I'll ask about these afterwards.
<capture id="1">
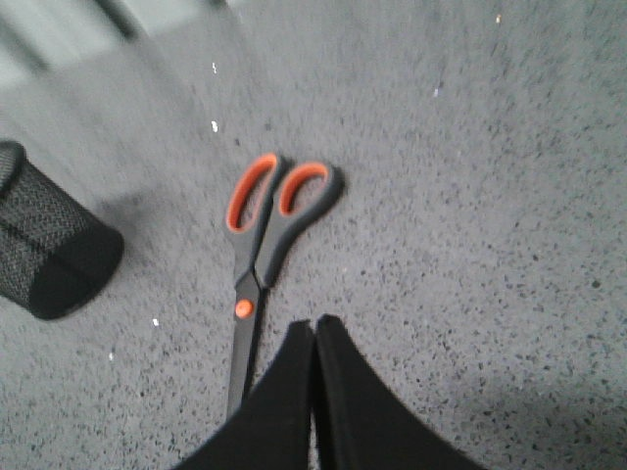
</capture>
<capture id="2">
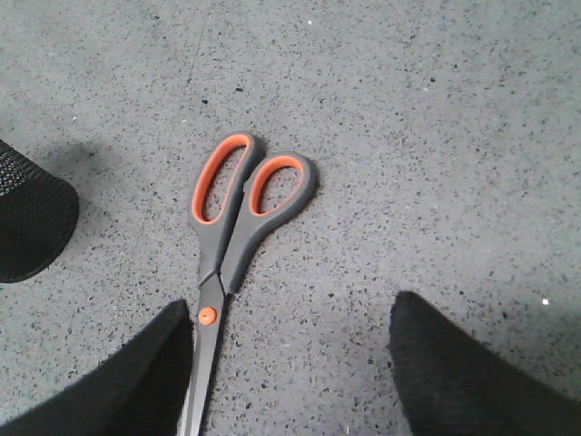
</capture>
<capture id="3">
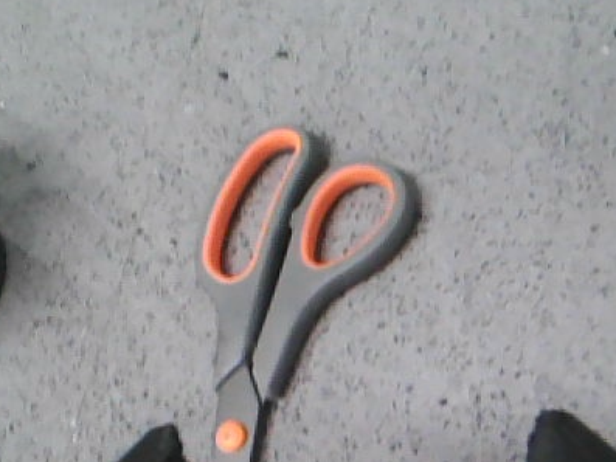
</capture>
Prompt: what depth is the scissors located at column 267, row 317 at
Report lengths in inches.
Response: 10.2 inches

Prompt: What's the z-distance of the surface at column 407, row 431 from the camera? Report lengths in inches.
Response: 9.2 inches

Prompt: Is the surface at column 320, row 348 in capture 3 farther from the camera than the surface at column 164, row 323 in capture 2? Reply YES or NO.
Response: YES

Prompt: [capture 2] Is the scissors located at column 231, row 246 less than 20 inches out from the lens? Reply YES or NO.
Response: YES

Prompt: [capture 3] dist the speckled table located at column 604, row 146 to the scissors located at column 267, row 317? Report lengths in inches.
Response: 5.1 inches

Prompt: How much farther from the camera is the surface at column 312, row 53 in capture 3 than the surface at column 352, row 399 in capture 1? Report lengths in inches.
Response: 9.9 inches

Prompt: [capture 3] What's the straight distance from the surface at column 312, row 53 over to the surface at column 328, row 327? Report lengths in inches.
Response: 5.0 inches

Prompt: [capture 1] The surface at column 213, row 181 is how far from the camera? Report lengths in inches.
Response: 14.3 inches

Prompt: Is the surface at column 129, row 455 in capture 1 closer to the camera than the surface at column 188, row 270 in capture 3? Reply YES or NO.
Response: YES

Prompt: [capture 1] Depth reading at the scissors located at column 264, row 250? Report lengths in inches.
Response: 11.2 inches

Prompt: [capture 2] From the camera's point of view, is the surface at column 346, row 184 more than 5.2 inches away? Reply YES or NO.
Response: YES

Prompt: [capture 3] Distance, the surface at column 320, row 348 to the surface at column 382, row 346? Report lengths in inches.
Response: 0.9 inches

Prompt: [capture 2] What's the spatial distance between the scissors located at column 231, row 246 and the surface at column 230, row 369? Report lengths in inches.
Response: 2.6 inches

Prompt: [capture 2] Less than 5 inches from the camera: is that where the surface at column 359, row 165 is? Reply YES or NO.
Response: NO

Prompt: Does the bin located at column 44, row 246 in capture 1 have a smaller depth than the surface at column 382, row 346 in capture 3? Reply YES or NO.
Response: NO

